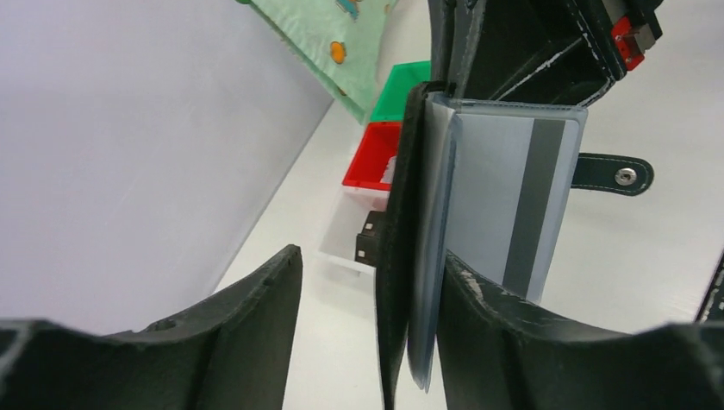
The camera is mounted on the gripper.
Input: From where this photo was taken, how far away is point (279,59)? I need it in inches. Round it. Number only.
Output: 30
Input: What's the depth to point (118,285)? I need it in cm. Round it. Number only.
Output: 68
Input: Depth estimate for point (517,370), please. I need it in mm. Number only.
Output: 60
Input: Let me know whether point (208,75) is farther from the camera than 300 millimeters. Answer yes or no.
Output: Yes.
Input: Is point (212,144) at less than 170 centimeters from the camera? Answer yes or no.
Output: Yes.
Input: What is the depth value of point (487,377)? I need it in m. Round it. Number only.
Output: 0.08
